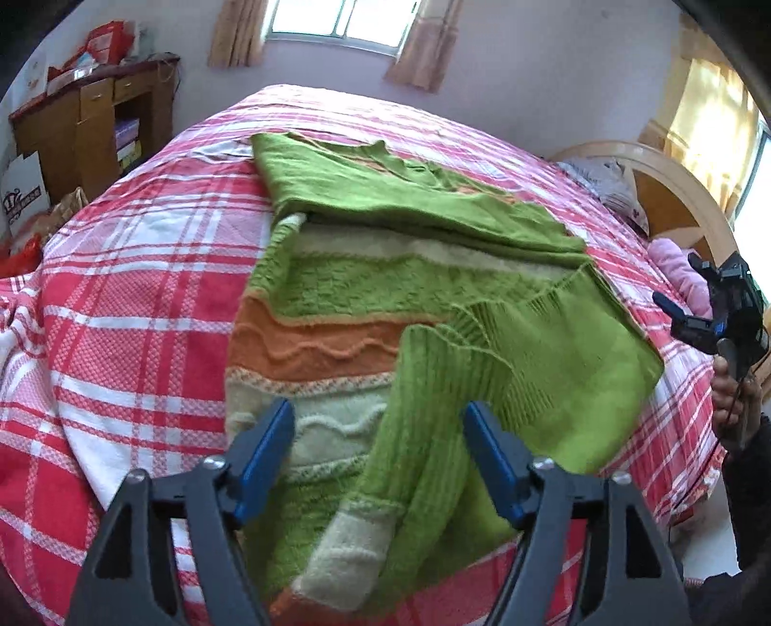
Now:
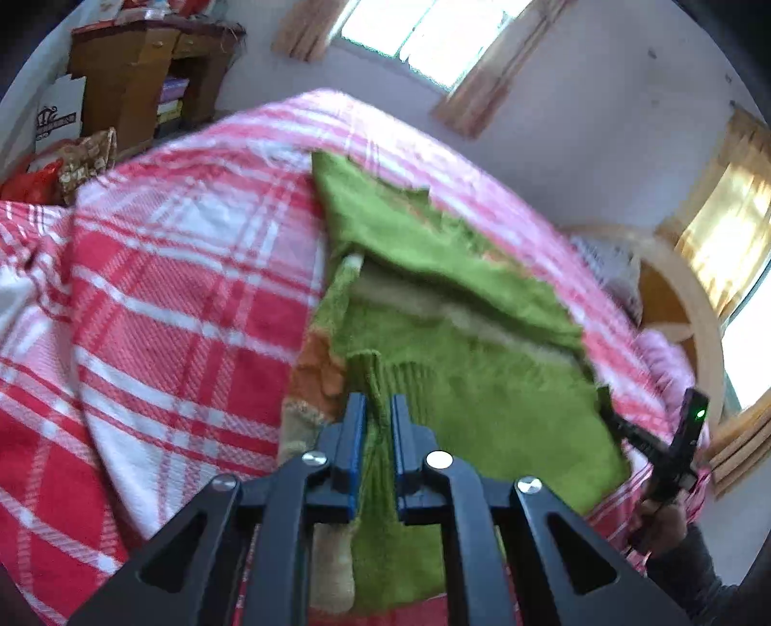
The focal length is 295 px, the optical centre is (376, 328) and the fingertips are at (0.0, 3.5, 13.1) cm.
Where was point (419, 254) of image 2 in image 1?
[374, 198]
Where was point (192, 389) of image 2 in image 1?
[149, 382]
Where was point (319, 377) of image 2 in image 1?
[260, 341]
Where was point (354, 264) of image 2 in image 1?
[291, 220]
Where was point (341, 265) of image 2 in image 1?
[277, 225]
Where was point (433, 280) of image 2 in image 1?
[394, 219]
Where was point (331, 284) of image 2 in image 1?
[268, 246]
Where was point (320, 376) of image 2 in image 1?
[261, 340]
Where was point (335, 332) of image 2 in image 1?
[273, 290]
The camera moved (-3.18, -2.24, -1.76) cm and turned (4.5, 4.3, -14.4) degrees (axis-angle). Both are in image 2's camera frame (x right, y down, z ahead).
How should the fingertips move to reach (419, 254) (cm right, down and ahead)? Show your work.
Match in image 1: (374, 198)
Lens distortion: small
Without the rotation = (374, 198) rotated by (-4.5, -4.3, 14.4) degrees = (381, 225)
Parallax in x = 381 - 419 = -38 px
Pixels from centre = 381 - 376 = 5 px
Depth = (focal length * move right - pixels from centre * move ahead) / parallax = (295 * (-3.18) - 5 * (-1.76)) / (-38) = (-938.1 - (-8.8)) / (-38) = -929.3 / (-38) = 24.5 cm
Right of the camera ~ 3.7 cm
Down from the camera ~ -6.3 cm
From the fingertips = (right, down, depth) - fingertips = (3.7, -6.3, 24.5) - (0.0, 3.5, 13.1) = (3.7, -9.8, 11.4) cm
Between the fingers? no
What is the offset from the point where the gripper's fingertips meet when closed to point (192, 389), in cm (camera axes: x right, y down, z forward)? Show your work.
Match in image 1: (149, 382)
Lens distortion: too large to triangulate
Depth by eye ~ 11.2 cm
Right of the camera ~ -8.3 cm
Down from the camera ~ 2.8 cm
From the fingertips = (right, down, depth) - fingertips = (-8.3, 2.8, 11.2) - (0.0, 3.5, 13.1) = (-8.3, -0.7, -1.9) cm
Between the fingers? no
